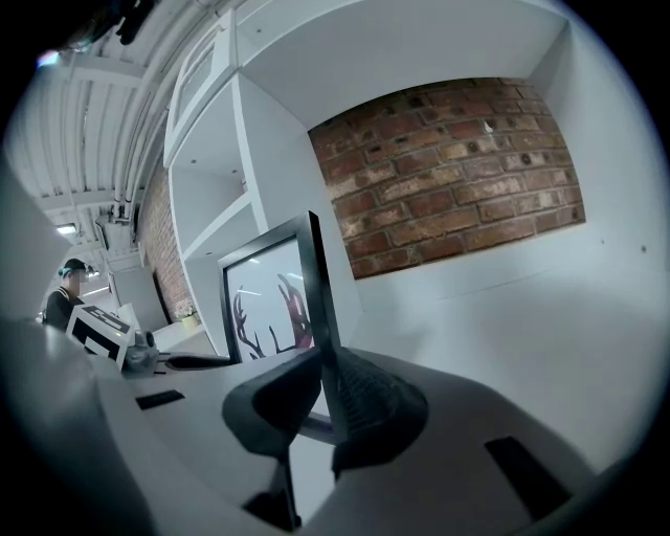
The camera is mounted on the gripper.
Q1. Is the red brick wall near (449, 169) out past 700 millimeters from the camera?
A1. no

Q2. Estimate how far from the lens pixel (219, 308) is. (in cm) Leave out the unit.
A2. 31

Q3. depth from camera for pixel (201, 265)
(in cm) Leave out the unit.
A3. 30

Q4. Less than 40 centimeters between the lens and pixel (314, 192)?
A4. yes

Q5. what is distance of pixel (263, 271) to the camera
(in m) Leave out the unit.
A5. 0.14

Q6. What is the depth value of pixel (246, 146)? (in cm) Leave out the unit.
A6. 14

